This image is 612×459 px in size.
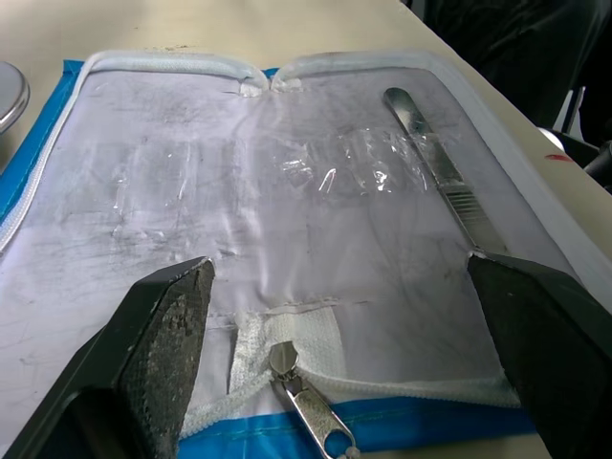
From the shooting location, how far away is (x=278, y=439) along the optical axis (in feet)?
0.252

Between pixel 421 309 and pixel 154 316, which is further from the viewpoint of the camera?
pixel 421 309

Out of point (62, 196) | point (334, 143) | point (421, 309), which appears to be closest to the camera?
point (421, 309)

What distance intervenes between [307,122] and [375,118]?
0.028 metres

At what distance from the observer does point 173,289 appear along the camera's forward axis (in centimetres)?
7.3

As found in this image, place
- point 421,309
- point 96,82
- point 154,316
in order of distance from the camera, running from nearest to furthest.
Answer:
point 154,316, point 421,309, point 96,82

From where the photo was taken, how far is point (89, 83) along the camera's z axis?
0.549 ft

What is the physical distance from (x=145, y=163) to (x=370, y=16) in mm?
201

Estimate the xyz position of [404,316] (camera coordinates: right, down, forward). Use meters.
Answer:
(0.024, 0.022, 0.094)

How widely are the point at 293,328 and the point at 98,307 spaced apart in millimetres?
50

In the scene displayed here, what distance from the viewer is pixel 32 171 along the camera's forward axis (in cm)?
12.7

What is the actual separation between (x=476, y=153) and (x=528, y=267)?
73mm

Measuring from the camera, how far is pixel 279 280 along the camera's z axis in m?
0.101

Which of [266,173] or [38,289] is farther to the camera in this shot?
[266,173]

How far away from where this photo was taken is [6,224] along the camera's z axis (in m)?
0.111

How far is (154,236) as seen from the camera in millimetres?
110

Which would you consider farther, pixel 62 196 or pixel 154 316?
pixel 62 196

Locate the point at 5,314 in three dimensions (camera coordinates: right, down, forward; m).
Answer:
(-0.075, 0.021, 0.092)

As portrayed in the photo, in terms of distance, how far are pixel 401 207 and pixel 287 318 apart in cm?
5.2

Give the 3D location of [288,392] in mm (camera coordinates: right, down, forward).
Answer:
(-4, 36, 82)

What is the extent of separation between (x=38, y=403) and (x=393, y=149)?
0.414 ft

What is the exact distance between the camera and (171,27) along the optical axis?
0.242 metres

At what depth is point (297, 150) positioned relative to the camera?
138 mm
